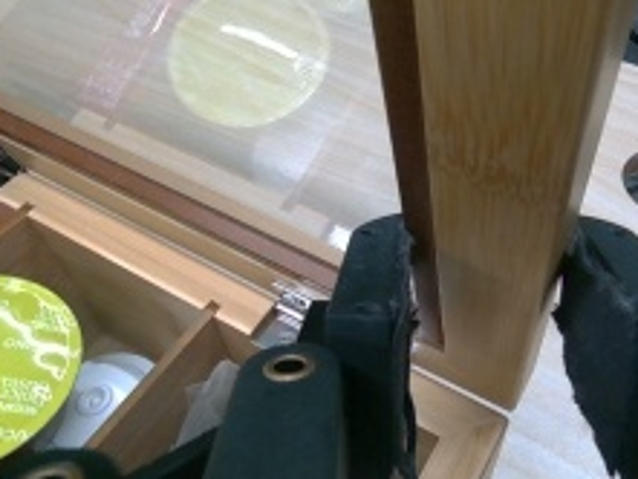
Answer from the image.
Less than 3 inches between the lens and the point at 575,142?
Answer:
Yes
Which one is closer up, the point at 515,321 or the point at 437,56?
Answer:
The point at 437,56
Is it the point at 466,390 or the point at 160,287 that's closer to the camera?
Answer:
The point at 466,390
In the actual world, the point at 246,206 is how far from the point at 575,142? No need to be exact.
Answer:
5 inches
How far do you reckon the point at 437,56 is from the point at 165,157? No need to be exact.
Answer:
5 inches
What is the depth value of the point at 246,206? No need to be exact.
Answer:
7 inches
